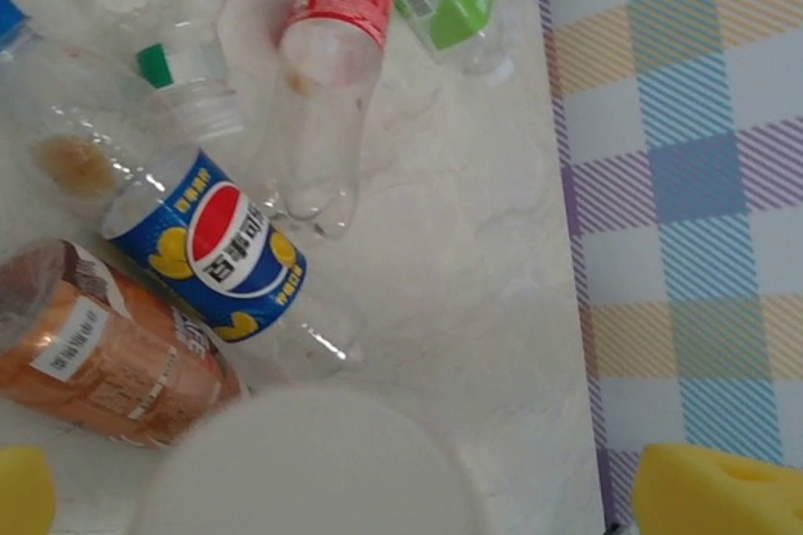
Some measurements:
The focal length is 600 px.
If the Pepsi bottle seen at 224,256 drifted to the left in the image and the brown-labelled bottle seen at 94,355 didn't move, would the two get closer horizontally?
yes
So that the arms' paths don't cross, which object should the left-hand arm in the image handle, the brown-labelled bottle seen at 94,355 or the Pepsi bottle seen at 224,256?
the brown-labelled bottle
